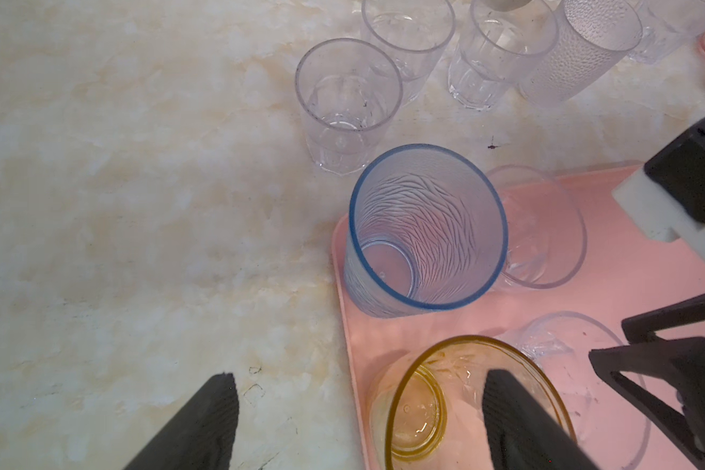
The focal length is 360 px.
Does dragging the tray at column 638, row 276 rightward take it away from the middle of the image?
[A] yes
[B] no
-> A
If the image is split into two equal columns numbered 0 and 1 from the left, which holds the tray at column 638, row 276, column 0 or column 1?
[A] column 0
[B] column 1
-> B
